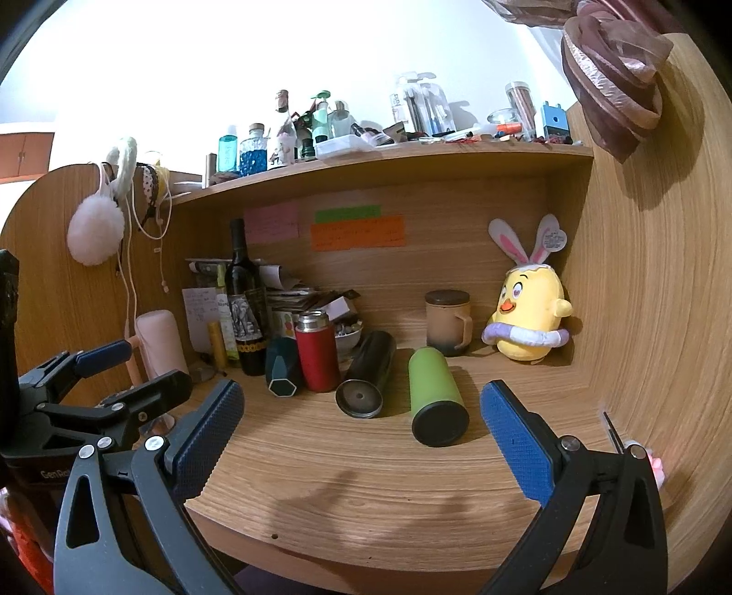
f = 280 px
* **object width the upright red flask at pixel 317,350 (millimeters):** 60
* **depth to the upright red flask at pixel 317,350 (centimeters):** 42.4
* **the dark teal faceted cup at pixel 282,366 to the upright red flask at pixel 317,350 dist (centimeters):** 6.5
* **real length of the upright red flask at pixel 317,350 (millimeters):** 132
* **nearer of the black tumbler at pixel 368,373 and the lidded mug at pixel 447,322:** black tumbler
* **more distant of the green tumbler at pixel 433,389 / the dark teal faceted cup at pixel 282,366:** dark teal faceted cup
